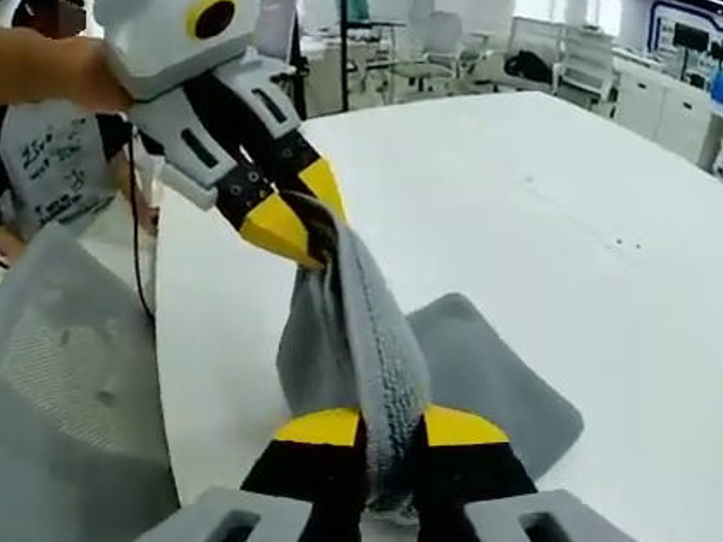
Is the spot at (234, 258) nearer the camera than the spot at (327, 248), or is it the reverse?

the spot at (327, 248)

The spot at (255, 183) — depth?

17.3 centimeters

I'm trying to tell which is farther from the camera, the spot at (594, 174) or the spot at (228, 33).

the spot at (594, 174)

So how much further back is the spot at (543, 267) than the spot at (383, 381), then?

30.3 centimeters

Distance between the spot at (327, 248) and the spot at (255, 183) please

4.9 centimeters

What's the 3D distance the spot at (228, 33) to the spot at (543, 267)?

41.3 centimeters

